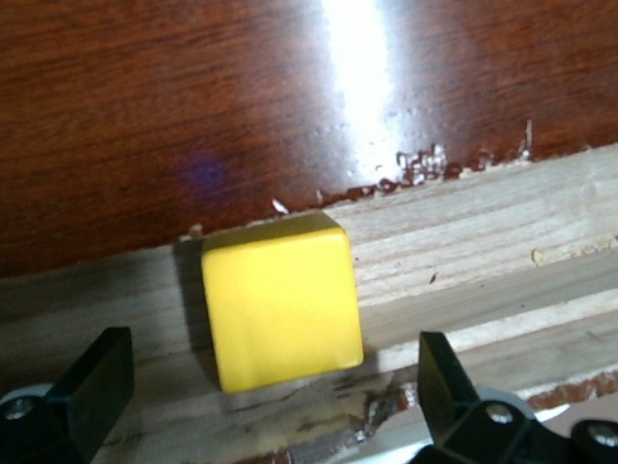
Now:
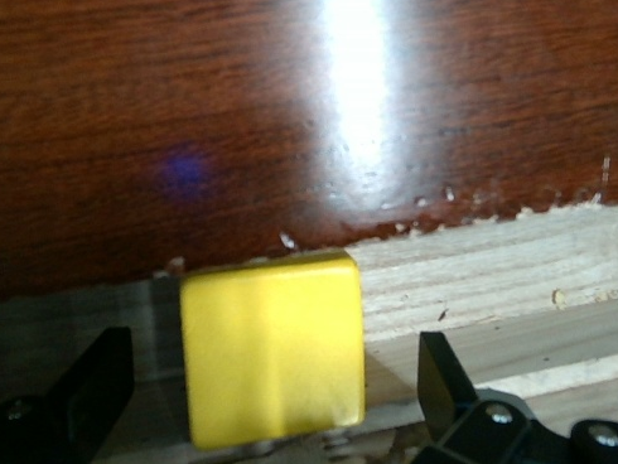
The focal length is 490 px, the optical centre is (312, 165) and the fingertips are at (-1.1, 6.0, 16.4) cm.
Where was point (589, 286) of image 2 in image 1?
[564, 244]
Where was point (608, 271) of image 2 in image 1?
[580, 229]
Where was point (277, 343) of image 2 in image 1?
[283, 301]
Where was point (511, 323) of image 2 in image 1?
[495, 281]
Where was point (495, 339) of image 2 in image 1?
[479, 295]
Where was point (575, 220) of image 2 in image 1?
[545, 185]
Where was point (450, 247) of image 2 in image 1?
[434, 218]
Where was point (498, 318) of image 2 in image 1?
[484, 278]
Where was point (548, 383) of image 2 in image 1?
[523, 326]
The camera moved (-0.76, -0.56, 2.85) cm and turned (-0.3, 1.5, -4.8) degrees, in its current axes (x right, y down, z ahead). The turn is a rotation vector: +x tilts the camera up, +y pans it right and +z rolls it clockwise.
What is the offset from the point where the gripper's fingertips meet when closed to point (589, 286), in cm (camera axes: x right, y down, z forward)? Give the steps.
Same point in image 1: (564, 244)
Lens distortion: small
Without the rotation = (564, 244) rotated by (0.3, -1.5, 4.8) degrees = (541, 260)
Disparity in x = 541 − 589 = -48 px
Pixels from centre = 541 − 312 = 229 px
Depth = (focal length × move right − pixels from centre × move ahead) ÷ disparity = (490 × (-0.76) − 229 × 2.85) ÷ (-48) = (-372.4 − 652.65) ÷ (-48) = -1025.05 ÷ (-48) = 21.4 cm
Right of the camera = (x − centre x) × depth ÷ focal length = (589 − 312) × 21.4 ÷ 490 = 12.1 cm
Down from the camera = (y − centre y) × depth ÷ focal length = (286 − 165) × 21.4 ÷ 490 = 5.3 cm
Offset = (right, down, depth) − fingertips = (12.1, 5.3, 21.4) − (-1.1, 6.0, 16.4) = (13.2, -0.7, 5.0) cm
Is that point where the fingertips would close? no
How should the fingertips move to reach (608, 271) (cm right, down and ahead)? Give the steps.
Same point in image 1: (580, 229)
Lens distortion: small
Without the rotation = (580, 229) rotated by (0.3, -1.5, 4.8) degrees = (557, 247)
Disparity in x = 557 − 608 = -51 px
Pixels from centre = 557 − 312 = 245 px
Depth = (focal length × move right − pixels from centre × move ahead) ÷ disparity = (490 × (-0.76) − 245 × 2.85) ÷ (-51) = (-372.4 − 698.25) ÷ (-51) = -1070.65 ÷ (-51) = 21.0 cm
Right of the camera ≈ 12.9 cm
Down from the camera ≈ 4.6 cm
Offset = (right, down, depth) − fingertips = (12.9, 4.6, 21.0) − (-1.1, 6.0, 16.4) = (14.0, -1.4, 4.6) cm
Is that point where the fingertips would close? no
